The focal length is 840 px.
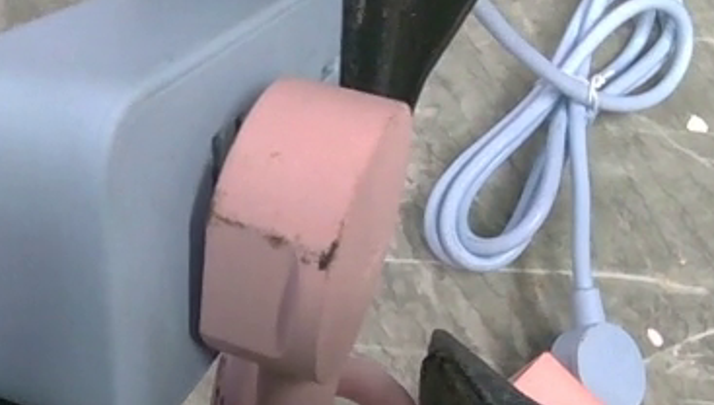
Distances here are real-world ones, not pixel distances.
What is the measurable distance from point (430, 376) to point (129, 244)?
65 millimetres

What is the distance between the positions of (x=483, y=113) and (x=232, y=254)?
31.9 centimetres

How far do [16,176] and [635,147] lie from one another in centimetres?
35.7

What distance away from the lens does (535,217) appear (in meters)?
0.362

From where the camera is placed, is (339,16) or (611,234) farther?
(611,234)

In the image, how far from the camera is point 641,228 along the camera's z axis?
382 mm

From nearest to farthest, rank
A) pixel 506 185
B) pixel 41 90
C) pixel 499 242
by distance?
pixel 41 90 → pixel 499 242 → pixel 506 185

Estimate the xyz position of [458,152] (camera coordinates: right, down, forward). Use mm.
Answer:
(45, -22, 389)

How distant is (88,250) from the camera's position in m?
0.080

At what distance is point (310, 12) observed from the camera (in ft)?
0.393

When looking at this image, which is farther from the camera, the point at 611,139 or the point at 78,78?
the point at 611,139

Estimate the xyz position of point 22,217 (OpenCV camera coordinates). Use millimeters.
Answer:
(-33, 1, 81)

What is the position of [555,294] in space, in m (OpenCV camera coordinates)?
(0.085, 0.040, 0.366)

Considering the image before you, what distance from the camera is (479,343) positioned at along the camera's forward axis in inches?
14.00

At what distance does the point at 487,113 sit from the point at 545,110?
0.027 m

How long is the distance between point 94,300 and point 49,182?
0.52 inches

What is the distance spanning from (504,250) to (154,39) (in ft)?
0.935

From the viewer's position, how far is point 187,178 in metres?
0.091

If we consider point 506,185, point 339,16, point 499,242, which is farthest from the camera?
point 506,185

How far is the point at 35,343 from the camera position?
0.289ft

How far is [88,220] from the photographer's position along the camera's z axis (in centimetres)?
7.9

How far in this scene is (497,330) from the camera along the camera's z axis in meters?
0.359
